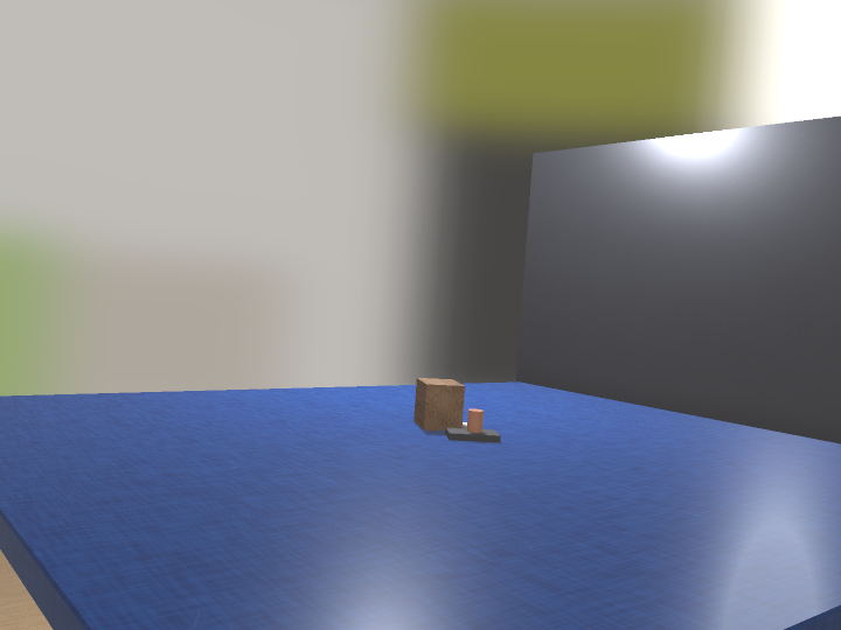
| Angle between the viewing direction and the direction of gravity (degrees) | 88 |
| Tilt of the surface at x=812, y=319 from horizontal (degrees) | 90 |
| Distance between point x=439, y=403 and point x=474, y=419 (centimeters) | 7.1 |
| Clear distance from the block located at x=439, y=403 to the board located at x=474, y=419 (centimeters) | 2.6 |
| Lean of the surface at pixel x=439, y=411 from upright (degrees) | 0 |
